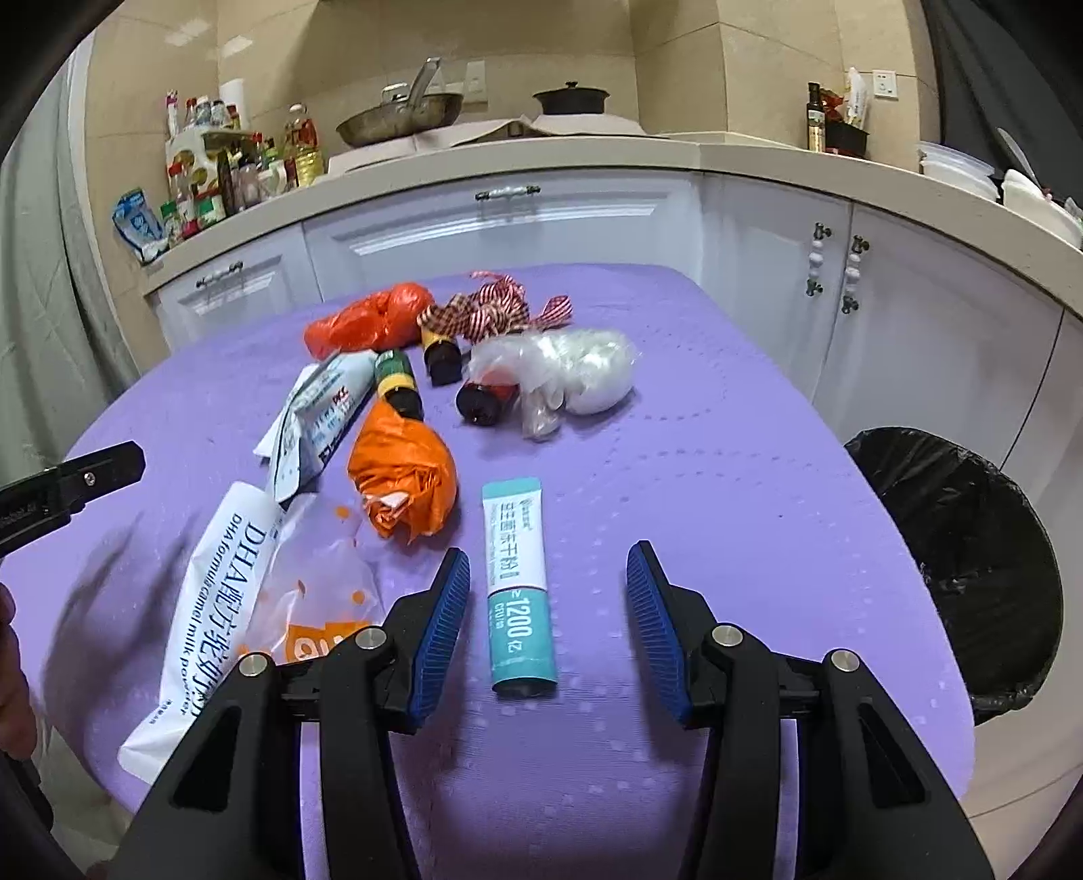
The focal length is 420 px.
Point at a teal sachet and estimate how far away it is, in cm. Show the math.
Pixel: (518, 589)
Edges: (488, 590), (547, 585)
Span in the image = √((547 - 488)² + (590 - 585)²) = 59 px
Actual span ≈ 1.8 cm
Depth = focal length × actual span / span in the image = 420 × 1.8 / 59 = 12.8 cm
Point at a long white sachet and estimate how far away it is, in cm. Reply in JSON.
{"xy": [204, 610], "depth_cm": 9.8}
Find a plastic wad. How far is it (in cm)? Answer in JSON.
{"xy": [583, 373], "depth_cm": 17.7}
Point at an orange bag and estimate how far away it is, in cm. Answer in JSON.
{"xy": [407, 481], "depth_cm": 13.3}
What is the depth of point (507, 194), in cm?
64.7
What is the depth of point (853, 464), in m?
0.162
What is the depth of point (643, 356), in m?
0.247
